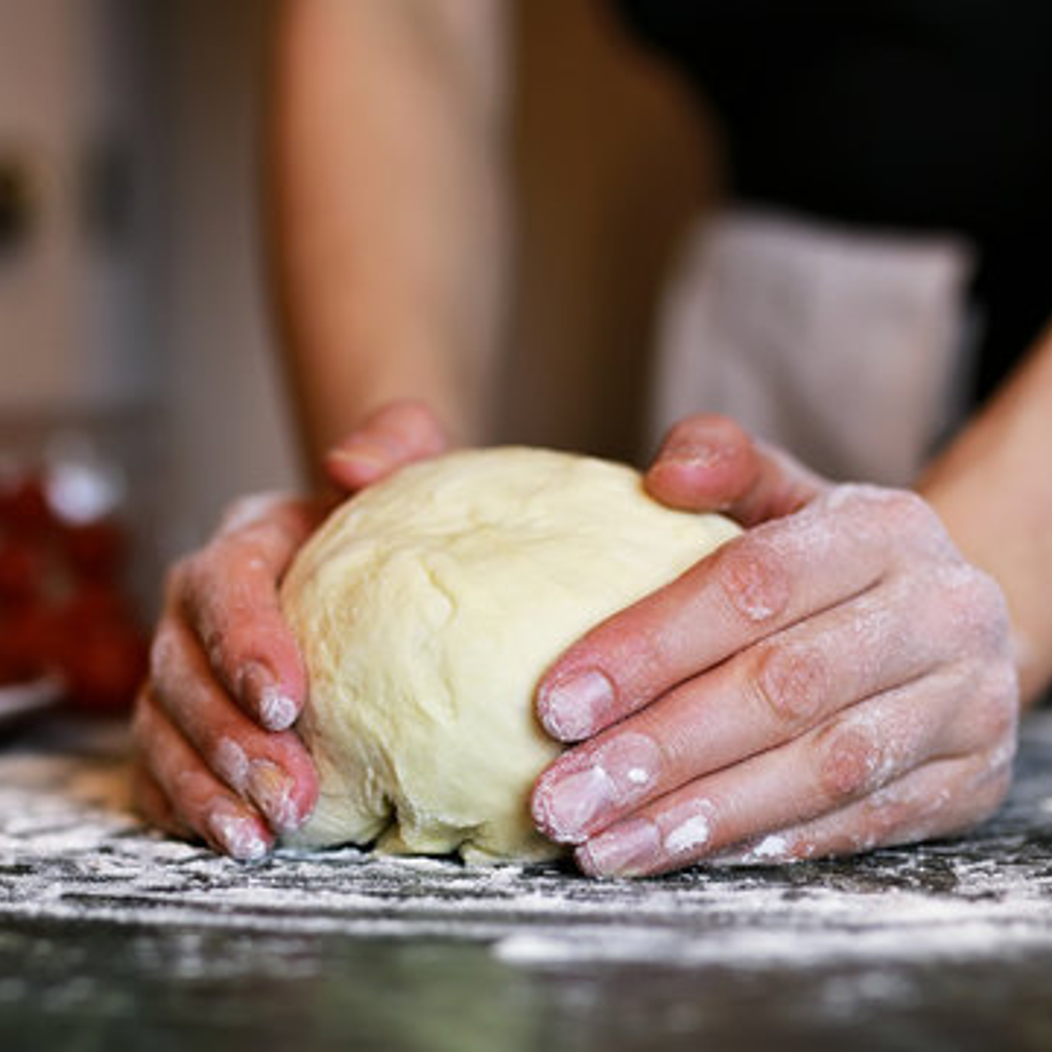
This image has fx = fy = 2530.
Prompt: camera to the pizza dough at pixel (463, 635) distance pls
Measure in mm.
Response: 546 millimetres

